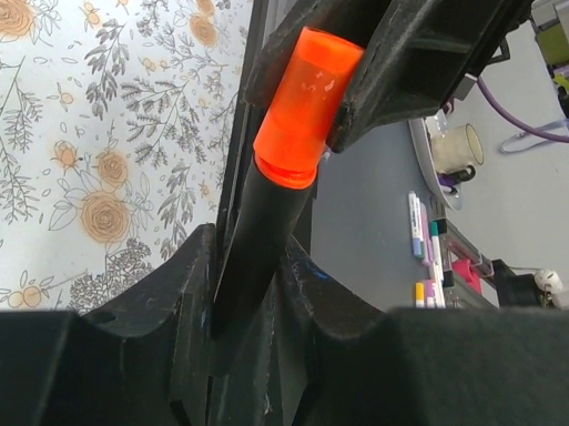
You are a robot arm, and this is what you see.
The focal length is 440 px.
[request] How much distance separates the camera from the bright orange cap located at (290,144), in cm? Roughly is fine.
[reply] 10 cm
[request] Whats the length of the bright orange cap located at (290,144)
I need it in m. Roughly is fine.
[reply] 0.03 m
